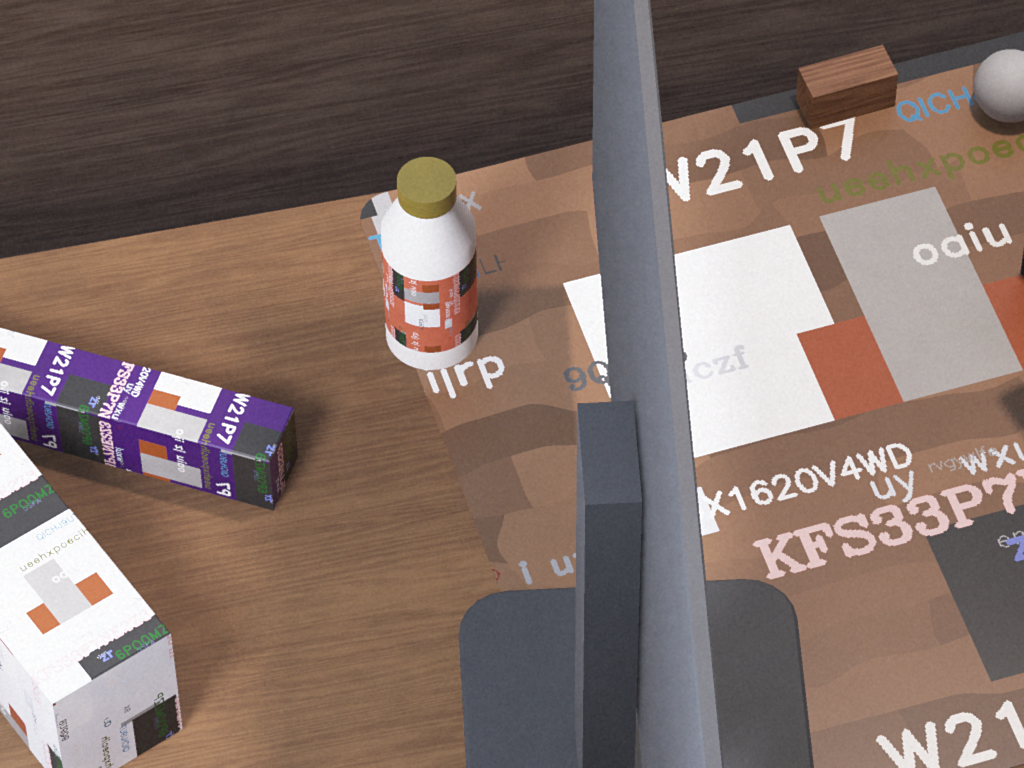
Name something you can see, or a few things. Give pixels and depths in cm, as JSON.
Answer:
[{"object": "bottle", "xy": [429, 268], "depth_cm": 232.1}]

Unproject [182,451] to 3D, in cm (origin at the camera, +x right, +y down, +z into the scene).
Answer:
(-16.8, 3.4, 232.3)

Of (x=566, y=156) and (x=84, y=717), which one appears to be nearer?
(x=84, y=717)

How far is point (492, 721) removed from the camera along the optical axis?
2251 millimetres

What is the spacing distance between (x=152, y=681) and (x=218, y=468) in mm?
153

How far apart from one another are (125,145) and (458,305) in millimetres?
584

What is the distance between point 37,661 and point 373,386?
0.288 m

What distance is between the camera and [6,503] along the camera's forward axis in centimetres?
223.6

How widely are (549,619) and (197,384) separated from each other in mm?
219

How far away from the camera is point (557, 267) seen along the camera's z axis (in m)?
2.430

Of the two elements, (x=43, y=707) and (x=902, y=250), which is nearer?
(x=43, y=707)

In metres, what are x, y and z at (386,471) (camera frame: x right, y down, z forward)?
(-0.065, 0.045, 2.354)

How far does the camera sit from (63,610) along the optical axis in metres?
2.199

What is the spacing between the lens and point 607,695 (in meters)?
2.126

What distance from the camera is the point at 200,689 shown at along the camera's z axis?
2276 mm

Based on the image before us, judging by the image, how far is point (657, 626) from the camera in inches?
76.96

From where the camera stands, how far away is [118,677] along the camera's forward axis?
218.9 cm
